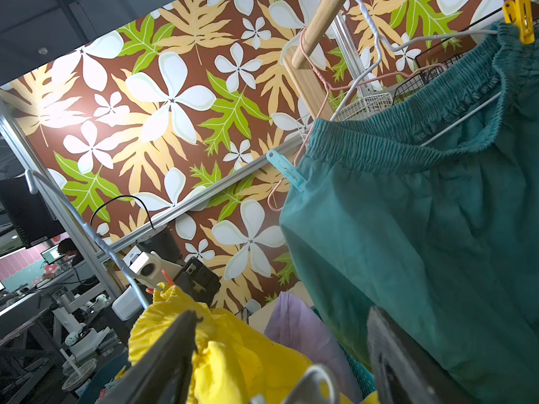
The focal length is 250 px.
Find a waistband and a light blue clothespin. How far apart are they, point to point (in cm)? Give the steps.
Waistband: pixel (375, 144), depth ≈ 26.6 cm
Light blue clothespin: pixel (278, 160), depth ≈ 27.4 cm
Difference across the image ≈ 10.4 cm
Depth difference = 27.4 − 26.6 = 0.8 cm
Distance = √(difference across the image² + depth difference²) = √(10.4² + 0.8²) = 10.4 cm
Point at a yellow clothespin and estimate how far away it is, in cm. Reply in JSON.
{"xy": [517, 9], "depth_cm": 28.1}
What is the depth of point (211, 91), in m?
0.812
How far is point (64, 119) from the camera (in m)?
0.735
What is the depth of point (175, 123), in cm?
79.7
